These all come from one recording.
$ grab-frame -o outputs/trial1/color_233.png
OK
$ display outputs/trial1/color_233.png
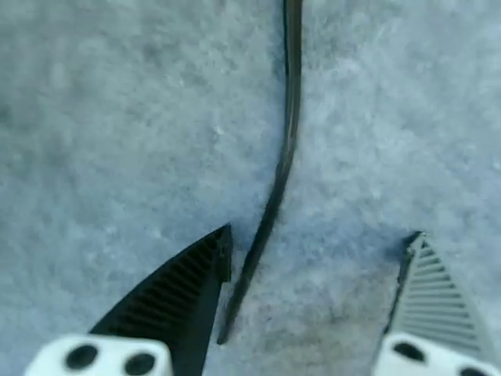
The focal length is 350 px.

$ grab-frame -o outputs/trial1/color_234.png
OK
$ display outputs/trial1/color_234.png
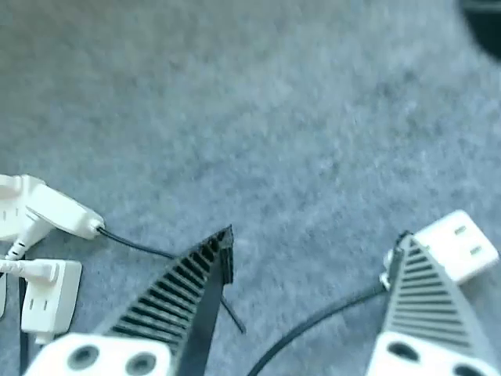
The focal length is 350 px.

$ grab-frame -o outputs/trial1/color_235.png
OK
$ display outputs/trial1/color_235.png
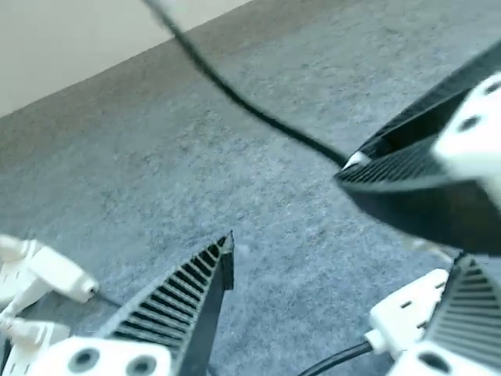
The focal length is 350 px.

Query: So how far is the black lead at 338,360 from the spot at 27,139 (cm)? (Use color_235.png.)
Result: About 40.3cm.
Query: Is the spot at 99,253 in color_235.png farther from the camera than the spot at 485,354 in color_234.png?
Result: Yes.
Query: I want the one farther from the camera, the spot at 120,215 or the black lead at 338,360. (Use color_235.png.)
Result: The spot at 120,215.
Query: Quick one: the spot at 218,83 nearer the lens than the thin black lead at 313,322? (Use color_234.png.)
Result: No.
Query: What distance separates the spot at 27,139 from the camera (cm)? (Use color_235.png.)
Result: About 41.0cm.
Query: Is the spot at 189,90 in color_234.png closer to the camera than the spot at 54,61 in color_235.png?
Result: Yes.
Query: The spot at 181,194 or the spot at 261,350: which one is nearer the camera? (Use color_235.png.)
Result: The spot at 261,350.
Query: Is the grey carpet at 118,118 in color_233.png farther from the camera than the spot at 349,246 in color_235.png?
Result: No.
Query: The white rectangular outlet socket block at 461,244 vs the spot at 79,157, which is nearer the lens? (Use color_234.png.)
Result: The white rectangular outlet socket block at 461,244.
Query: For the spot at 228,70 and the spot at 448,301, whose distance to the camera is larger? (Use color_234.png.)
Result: The spot at 228,70.
